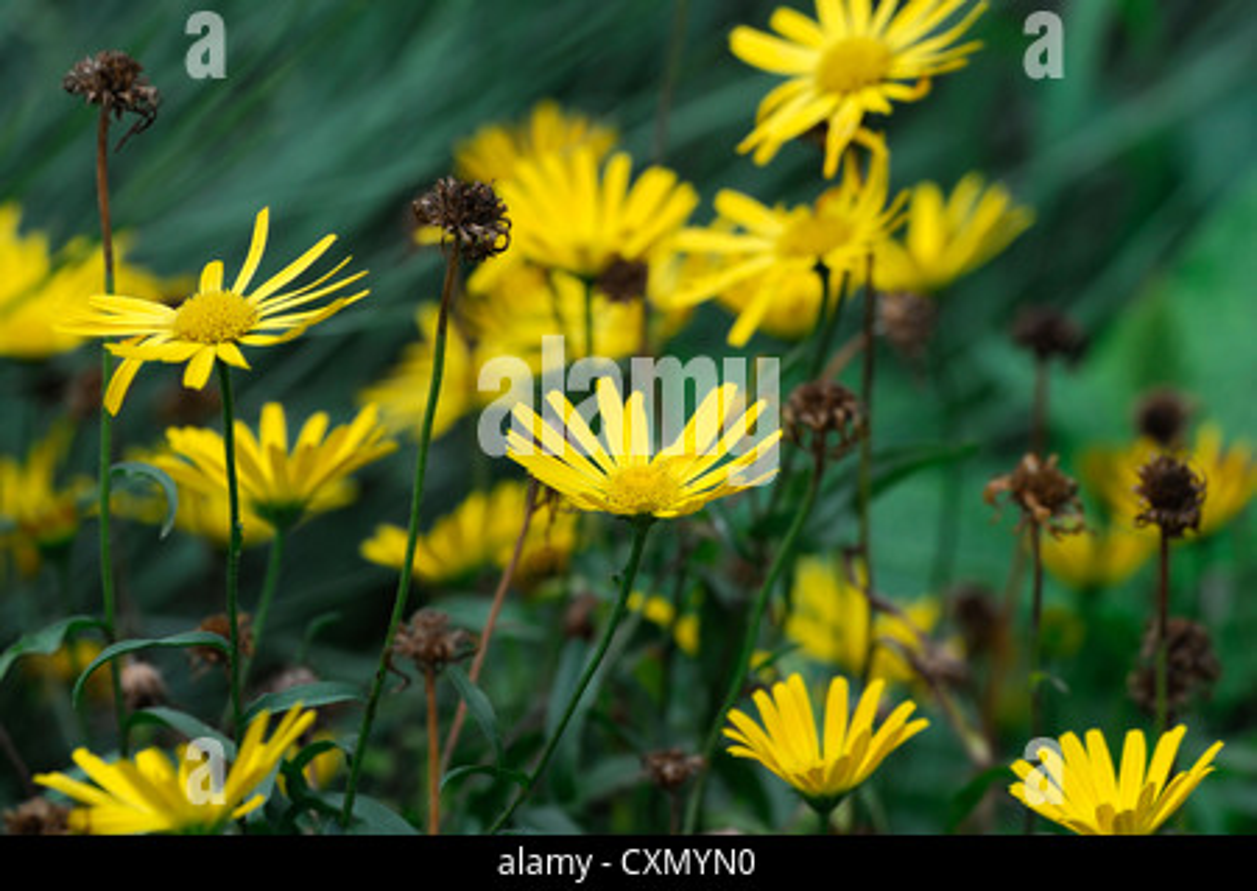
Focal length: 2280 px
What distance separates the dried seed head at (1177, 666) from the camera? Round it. 48 cm
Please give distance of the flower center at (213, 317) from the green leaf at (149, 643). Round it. 6 cm
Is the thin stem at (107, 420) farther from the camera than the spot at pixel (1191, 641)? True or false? false
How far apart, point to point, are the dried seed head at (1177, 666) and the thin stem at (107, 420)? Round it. 23 cm
